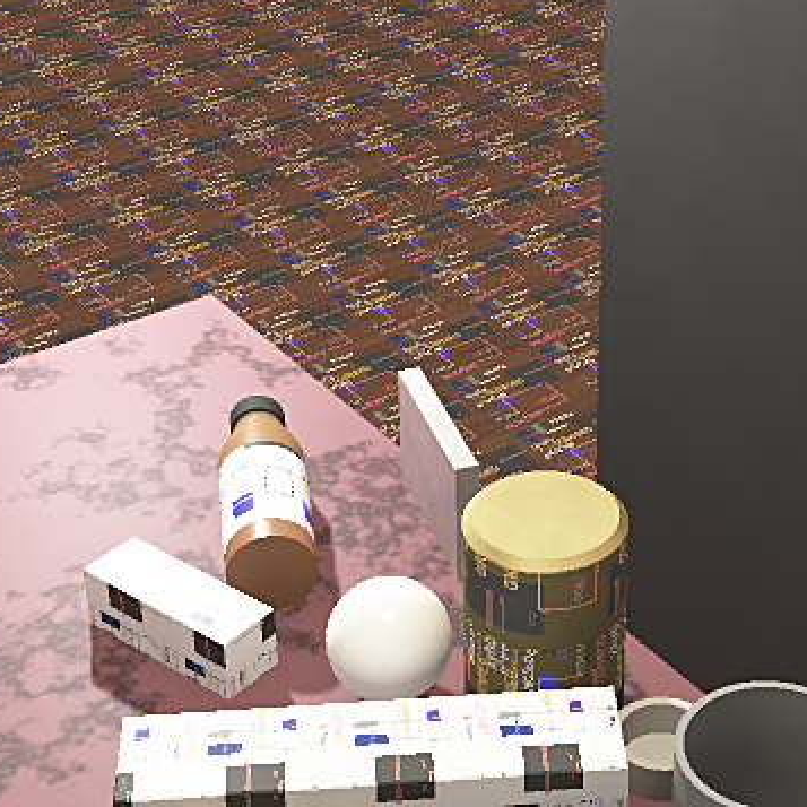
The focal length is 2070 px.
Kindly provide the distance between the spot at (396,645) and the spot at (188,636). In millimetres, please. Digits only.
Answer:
105
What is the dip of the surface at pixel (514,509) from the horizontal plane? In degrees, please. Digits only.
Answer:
0
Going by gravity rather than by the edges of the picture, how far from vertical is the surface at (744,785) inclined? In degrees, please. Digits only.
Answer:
1
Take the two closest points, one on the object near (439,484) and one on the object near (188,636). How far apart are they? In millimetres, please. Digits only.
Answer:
107
